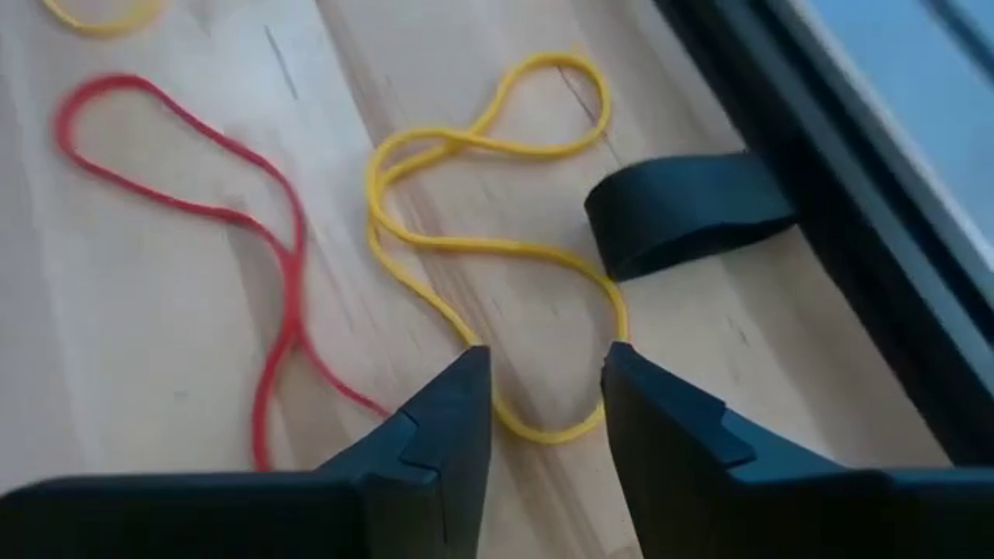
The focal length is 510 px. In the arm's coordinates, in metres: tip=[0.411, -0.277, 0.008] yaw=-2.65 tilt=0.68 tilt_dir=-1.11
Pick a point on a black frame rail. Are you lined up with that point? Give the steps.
Black frame rail: pixel (839, 187)
Where the gripper would land if lowered straight down: (549, 373)
Error right in the picture ≈ 0.070 m
Error up in the picture ≈ 0.043 m
Picture right, in the arm's axes = (cos(yaw), sin(yaw)) = (cos(-2.65), sin(-2.65)) = (-0.882, -0.472)
Picture up, in the arm's axes = (-sin(yaw), cos(yaw)) = (0.472, -0.882)
Move = error right * picture right + error up * picture up = 0.070 * (-0.882, -0.472) + 0.043 * (0.472, -0.882) = (-0.041, -0.071) m
Target = tip + move = (0.411, -0.277) + (-0.041, -0.071) = (0.370, -0.348) m
Distance to move = sqrt((-0.041)^2 + (-0.071)^2) = 0.082 m
Lined up (within 0.02 m)? 0.082 >= 0.02, so no
